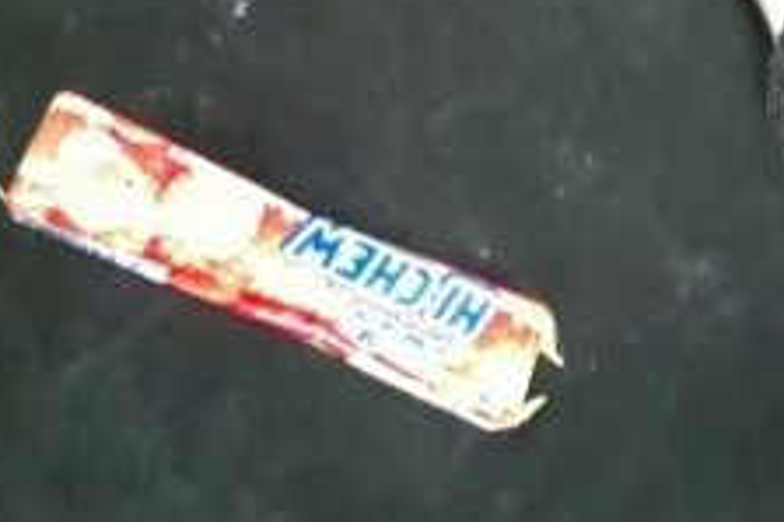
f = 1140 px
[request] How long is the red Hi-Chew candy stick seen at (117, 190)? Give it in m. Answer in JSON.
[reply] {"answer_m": 0.123}
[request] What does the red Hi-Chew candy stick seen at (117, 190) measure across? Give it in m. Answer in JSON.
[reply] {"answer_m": 0.027}
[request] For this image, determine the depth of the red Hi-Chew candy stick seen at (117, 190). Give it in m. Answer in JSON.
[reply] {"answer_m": 0.254}
